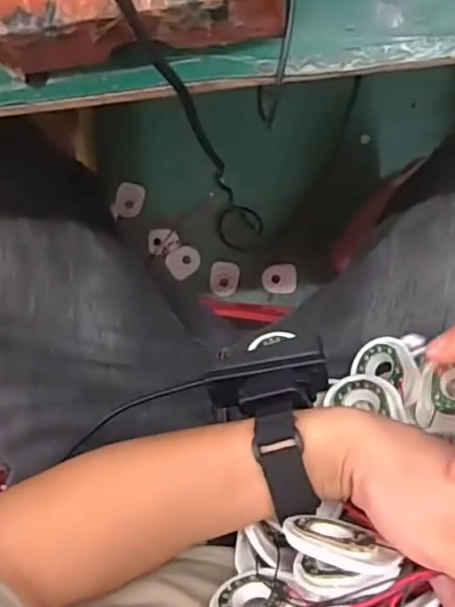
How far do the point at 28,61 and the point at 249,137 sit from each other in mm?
729

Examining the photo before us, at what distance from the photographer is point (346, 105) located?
38.35 inches

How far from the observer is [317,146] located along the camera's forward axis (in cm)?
98.6

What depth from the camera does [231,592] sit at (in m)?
0.30

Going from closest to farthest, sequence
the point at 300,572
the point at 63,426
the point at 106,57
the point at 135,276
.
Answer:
1. the point at 106,57
2. the point at 300,572
3. the point at 63,426
4. the point at 135,276

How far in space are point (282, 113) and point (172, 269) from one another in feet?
1.02

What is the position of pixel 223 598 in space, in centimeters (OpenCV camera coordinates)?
(-0.2, 15.9, 30.0)

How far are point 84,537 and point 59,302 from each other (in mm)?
201

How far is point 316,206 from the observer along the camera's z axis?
3.285 ft

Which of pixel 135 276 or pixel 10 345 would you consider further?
pixel 135 276

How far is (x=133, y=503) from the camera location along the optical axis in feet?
1.02

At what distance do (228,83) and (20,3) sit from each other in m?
0.09

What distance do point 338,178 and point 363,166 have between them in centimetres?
4.5

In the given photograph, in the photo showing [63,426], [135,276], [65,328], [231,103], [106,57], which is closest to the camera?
[106,57]

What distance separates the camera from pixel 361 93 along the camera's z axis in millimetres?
970

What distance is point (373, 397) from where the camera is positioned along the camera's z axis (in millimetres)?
363

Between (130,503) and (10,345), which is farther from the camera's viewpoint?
(10,345)

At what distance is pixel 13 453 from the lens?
15.88 inches

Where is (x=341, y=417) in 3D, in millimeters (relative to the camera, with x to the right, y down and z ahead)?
(58, 58, 289)

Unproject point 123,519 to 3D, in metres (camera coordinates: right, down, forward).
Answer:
(-0.057, 0.119, 0.307)

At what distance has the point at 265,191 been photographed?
38.77 inches

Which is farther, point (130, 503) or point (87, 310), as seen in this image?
point (87, 310)

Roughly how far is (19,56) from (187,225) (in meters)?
0.74
